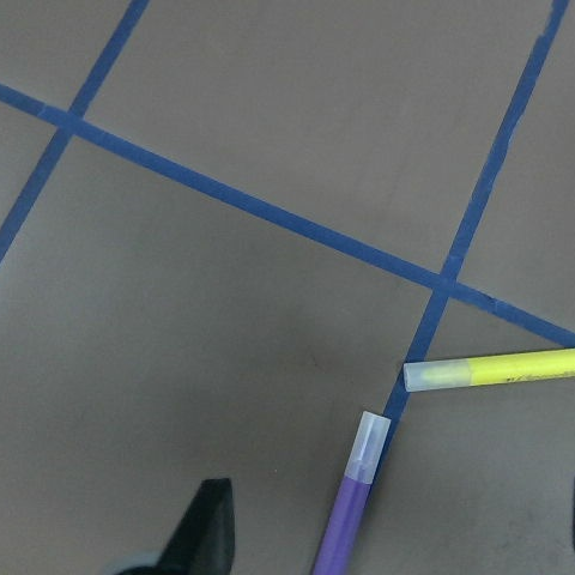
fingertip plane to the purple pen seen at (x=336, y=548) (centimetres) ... 11.6
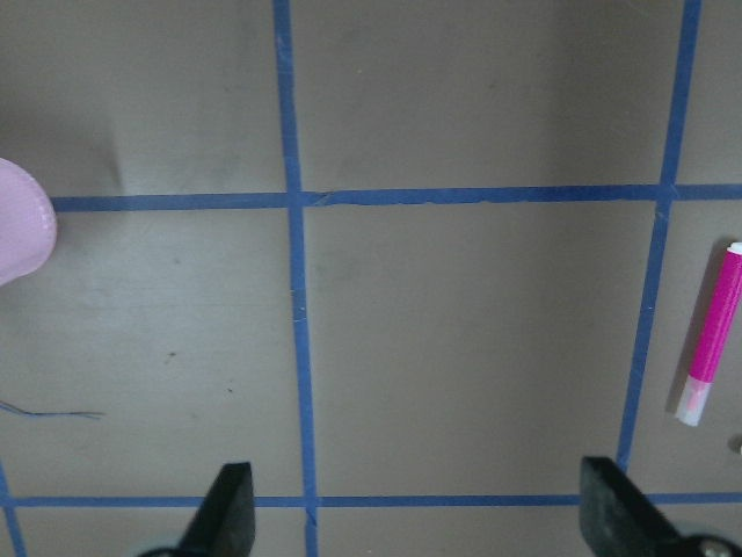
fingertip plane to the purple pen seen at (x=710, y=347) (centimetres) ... 20.6
